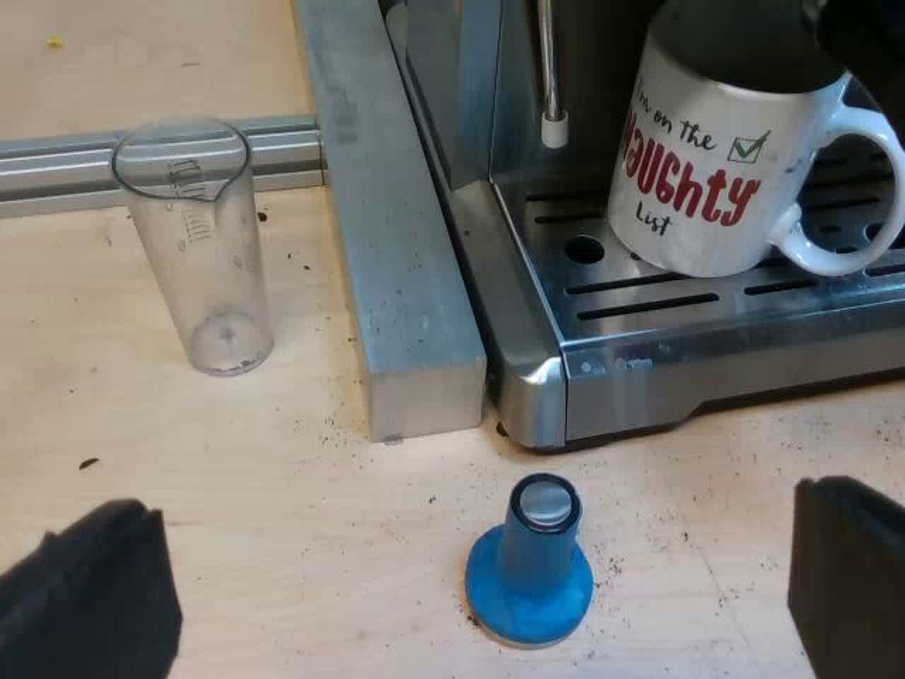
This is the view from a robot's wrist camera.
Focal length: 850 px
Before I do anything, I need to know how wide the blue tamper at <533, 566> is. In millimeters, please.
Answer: ~47 millimeters
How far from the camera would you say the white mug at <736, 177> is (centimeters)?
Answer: ~34.2 centimeters
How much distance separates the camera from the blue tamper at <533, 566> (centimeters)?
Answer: ~30.5 centimeters
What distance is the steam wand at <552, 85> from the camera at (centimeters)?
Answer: ~38.3 centimeters
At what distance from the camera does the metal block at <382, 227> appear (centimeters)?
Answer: ~40.1 centimeters
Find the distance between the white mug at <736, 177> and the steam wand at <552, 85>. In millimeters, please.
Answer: ~94 millimeters
